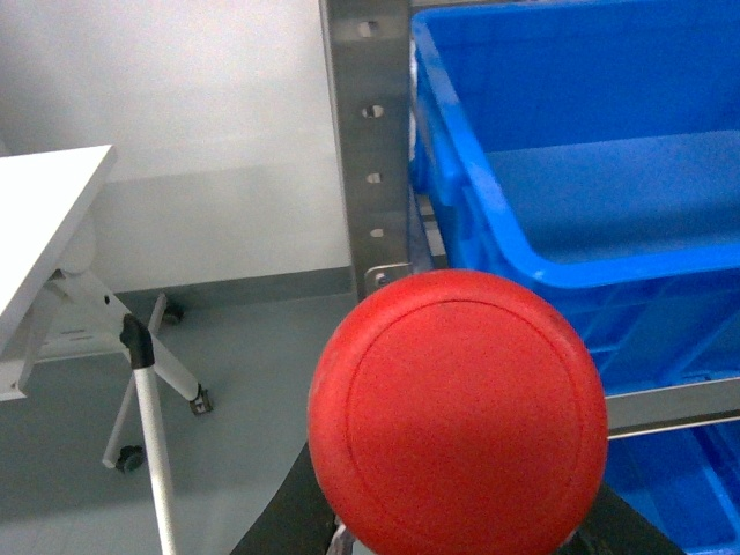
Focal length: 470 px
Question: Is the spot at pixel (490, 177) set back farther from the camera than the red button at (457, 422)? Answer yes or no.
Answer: Yes

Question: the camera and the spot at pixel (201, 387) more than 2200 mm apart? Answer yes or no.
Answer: No

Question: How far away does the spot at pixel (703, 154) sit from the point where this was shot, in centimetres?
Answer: About 53.5 cm

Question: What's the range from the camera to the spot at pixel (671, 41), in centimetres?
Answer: About 45.7 cm

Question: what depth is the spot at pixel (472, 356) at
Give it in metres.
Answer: About 0.062 m

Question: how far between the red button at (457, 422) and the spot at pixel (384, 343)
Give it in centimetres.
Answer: About 1.4 cm

